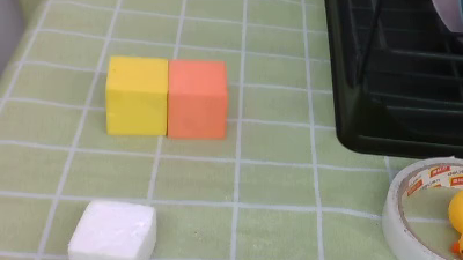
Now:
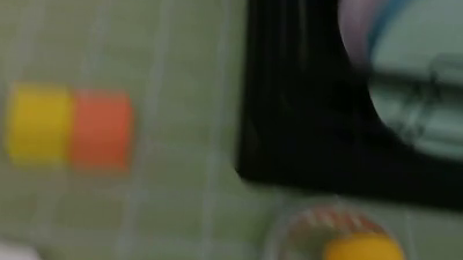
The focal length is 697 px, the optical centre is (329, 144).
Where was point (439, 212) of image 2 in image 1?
out of view
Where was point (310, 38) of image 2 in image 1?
[396, 14]
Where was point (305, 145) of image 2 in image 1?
[412, 103]
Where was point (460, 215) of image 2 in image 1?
out of view
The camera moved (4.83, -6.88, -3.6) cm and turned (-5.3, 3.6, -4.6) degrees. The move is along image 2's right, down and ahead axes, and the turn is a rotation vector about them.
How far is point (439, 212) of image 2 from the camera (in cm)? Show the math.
Same point in image 1: out of view, so can't triangulate
Depth by eye ≈ 54.4 cm
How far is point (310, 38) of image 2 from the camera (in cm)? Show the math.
Same point in image 1: (396, 14)
Lens distortion: small
Corrected for the turn = (396, 14) rotated by (5.3, -3.6, 4.6) degrees = (366, -49)
Parallax in y = -49 - 38 = -87 px
Pixels from centre = -49 - 144 = -193 px
Depth = (focal length × move down - pixels from centre × move ahead) / parallax = (697 × (-6.88) - (-193) × (-3.6)) / (-87) = (-4795.36 - 694.8) / (-87) = -5490.16 / (-87) = 63.1 cm
